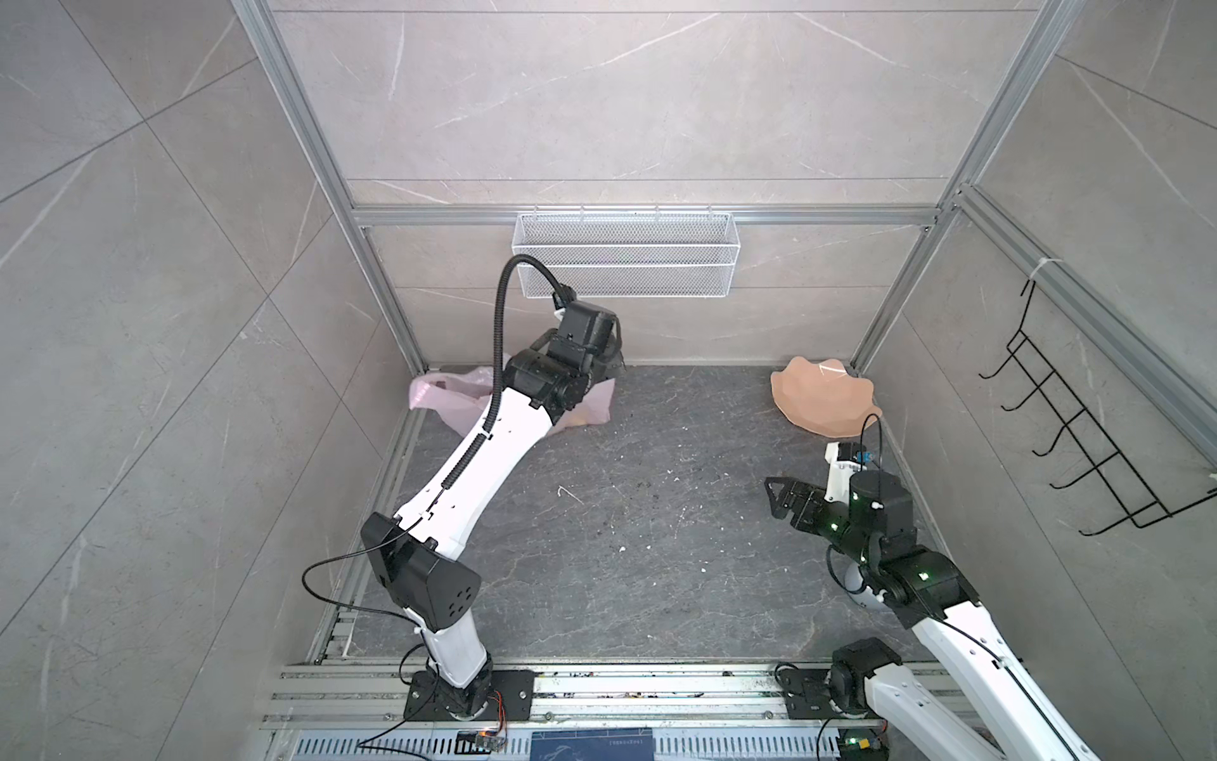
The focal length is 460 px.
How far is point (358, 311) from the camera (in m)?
0.994
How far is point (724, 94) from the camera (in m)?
0.780
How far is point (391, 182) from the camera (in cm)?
90.1
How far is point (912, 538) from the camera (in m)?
0.558
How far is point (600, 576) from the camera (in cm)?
87.7
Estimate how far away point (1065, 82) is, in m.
0.706
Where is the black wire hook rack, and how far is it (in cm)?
(1104, 456), 64.7 cm
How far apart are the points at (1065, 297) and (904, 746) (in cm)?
71.5
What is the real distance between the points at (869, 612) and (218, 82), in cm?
131.4
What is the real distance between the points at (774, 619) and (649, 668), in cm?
24.1
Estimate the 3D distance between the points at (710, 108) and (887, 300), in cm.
63.0
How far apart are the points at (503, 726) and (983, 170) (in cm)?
127.3
